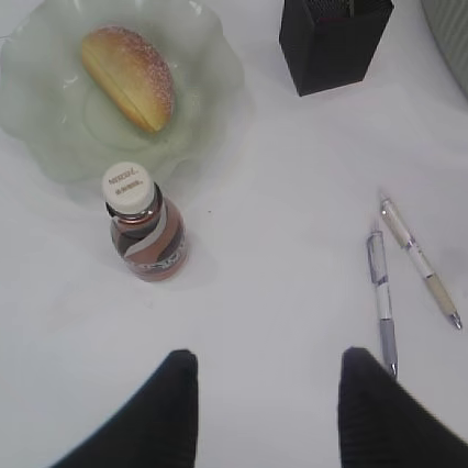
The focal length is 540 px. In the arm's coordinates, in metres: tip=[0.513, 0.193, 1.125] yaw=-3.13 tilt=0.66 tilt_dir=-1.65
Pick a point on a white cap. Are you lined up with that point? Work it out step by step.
White cap: at (127, 184)
Spot straight below the gripper: (235, 401)
Error right in the image ≈ -0.074 m
Error up in the image ≈ 0.131 m
Image right, in the arm's axes = (cos(yaw), sin(yaw)) = (cos(-3.13), sin(-3.13)) = (-1.000, -0.012)
Image up, in the arm's axes = (-sin(yaw), cos(yaw)) = (0.012, -1.000)
Move = error right · image right + error up · image up = -0.074 · (-1.000, -0.012) + 0.131 · (0.012, -1.000) = (0.076, -0.130) m
New position = tip + move = (0.513, 0.193) + (0.076, -0.130) = (0.589, 0.063) m
Length of the move = √(0.076² + (-0.130)²) = 0.151 m
Lined up (within 0.02 m)? 0.151 ≥ 0.02, so no
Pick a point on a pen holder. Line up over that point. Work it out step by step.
Pen holder: at (327, 49)
Spot straight below the gripper: (235, 401)
Error right in the image ≈ 0.077 m
Error up in the image ≈ 0.306 m
Image right, in the arm's axes = (cos(yaw), sin(yaw)) = (cos(-3.13), sin(-3.13)) = (-1.000, -0.012)
Image up, in the arm's axes = (-sin(yaw), cos(yaw)) = (0.012, -1.000)
Move = error right · image right + error up · image up = 0.077 · (-1.000, -0.012) + 0.306 · (0.012, -1.000) = (-0.073, -0.307) m
New position = tip + move = (0.513, 0.193) + (-0.073, -0.307) = (0.440, -0.114) m
Length of the move = √((-0.073)² + (-0.307)²) = 0.316 m
Already lined up (within 0.02 m)? 0.316 ≥ 0.02, so no
